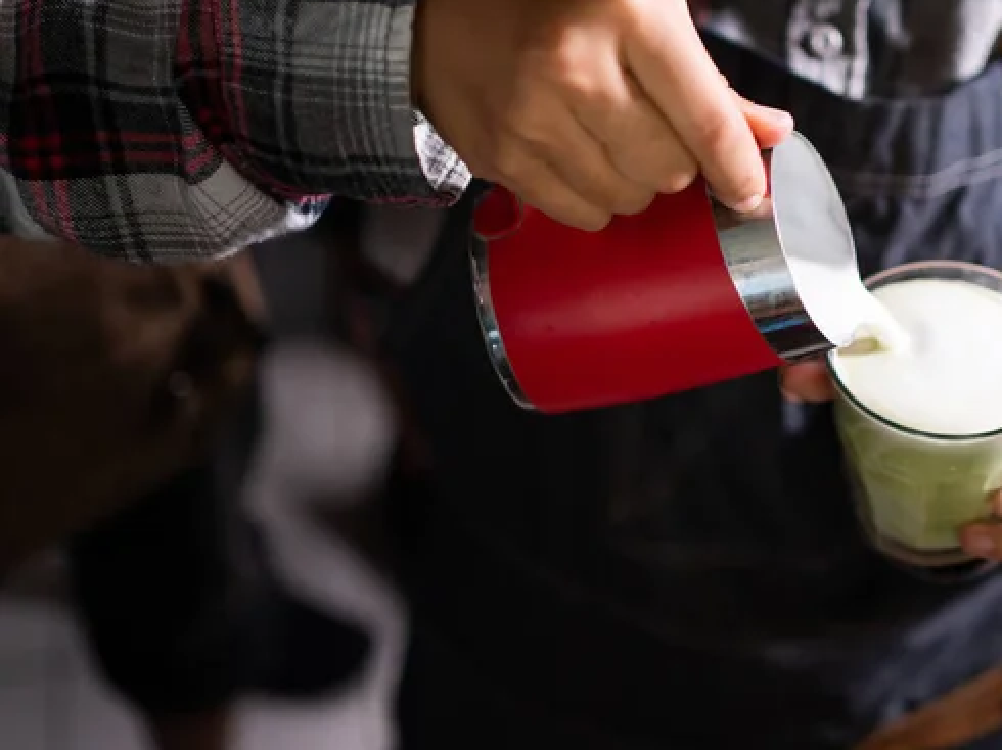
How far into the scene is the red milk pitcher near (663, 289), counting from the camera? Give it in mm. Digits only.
605
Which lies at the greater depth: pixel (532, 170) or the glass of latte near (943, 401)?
glass of latte near (943, 401)
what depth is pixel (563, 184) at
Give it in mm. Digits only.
564
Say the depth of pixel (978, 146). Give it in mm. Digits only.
724
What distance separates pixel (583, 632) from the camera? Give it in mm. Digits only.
862
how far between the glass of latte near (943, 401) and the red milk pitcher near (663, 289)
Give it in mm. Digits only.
113
